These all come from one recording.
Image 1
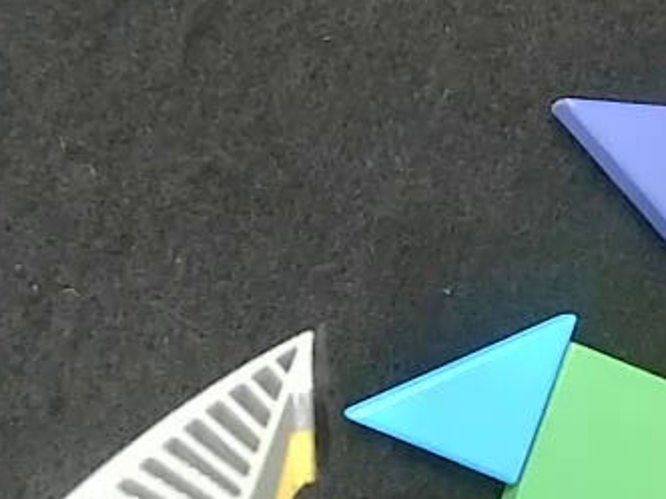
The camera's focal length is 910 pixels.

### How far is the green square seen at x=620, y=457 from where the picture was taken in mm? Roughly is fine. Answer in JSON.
{"result_mm": 168}

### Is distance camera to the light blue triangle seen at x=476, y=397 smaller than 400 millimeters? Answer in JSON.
{"result": true}

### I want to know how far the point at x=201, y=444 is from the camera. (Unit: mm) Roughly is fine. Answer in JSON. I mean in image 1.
{"result_mm": 109}

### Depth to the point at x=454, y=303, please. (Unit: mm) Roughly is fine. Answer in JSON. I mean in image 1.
{"result_mm": 175}

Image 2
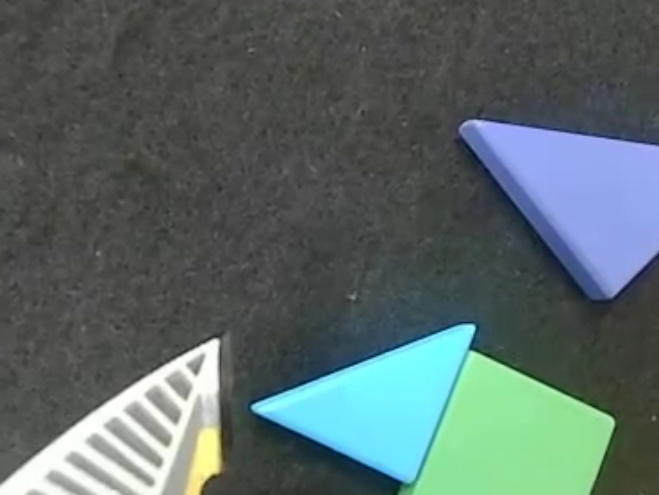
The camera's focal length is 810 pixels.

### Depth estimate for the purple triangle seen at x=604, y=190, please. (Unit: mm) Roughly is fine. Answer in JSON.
{"result_mm": 173}

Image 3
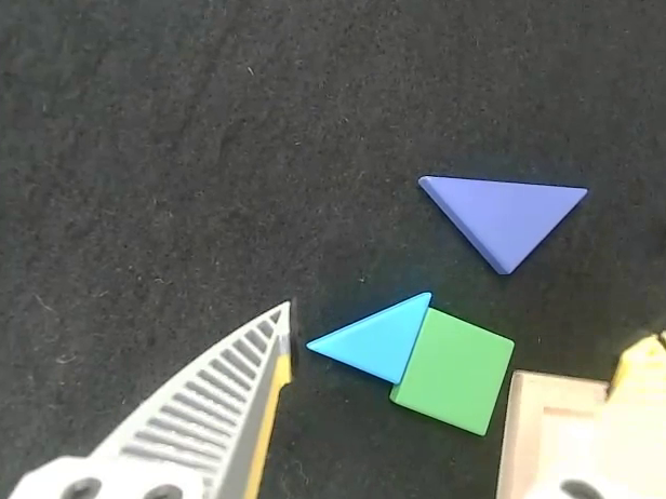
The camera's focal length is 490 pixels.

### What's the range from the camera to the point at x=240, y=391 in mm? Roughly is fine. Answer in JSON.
{"result_mm": 96}

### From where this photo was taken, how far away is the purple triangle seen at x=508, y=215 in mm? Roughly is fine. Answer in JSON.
{"result_mm": 180}

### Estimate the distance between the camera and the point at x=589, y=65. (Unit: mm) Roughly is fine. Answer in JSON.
{"result_mm": 198}

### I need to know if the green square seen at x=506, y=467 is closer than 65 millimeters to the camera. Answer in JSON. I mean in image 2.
{"result": false}

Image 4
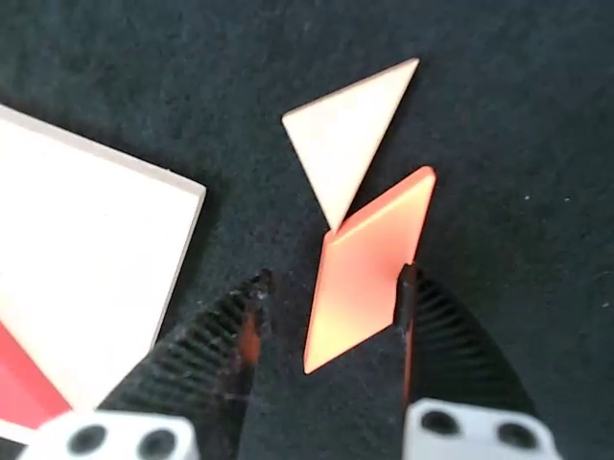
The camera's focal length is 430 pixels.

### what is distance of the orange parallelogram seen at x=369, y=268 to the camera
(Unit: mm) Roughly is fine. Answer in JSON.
{"result_mm": 132}

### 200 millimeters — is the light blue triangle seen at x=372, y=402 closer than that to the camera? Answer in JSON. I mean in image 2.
{"result": true}

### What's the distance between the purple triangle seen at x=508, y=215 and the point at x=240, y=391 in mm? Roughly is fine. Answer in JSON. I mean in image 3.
{"result_mm": 124}

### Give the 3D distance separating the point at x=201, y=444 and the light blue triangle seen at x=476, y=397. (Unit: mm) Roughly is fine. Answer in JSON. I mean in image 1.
{"result_mm": 70}

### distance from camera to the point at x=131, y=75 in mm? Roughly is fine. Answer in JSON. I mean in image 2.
{"result_mm": 157}

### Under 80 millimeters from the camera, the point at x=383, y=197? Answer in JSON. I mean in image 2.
{"result": false}

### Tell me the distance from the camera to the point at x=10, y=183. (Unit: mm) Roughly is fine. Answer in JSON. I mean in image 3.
{"result_mm": 157}

